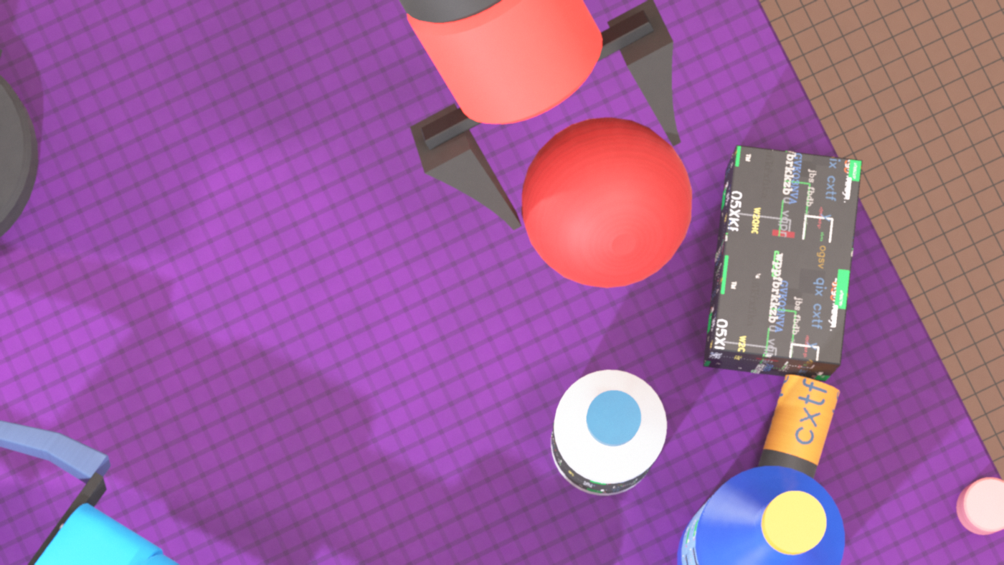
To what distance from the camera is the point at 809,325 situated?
1669 mm

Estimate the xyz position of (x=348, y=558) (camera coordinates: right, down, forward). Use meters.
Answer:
(-0.090, 0.162, 1.726)

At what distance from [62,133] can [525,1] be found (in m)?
0.525

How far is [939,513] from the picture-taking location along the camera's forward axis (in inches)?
68.18

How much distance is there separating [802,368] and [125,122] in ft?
1.411

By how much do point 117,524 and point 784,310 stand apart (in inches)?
15.50

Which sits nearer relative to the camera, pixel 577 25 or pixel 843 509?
pixel 577 25

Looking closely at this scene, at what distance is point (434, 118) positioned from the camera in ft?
4.599

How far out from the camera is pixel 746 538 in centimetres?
149.7

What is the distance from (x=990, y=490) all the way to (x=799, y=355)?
14.4 centimetres

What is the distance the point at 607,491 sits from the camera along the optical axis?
170.4 centimetres

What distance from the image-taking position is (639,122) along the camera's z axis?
176.7cm

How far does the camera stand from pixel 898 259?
262.3 cm

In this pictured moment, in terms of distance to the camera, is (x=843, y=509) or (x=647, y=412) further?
(x=843, y=509)

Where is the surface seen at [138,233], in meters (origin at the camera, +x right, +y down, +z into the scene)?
(-0.217, -0.029, 1.755)

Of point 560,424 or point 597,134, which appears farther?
point 560,424

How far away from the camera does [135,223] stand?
69.13 inches
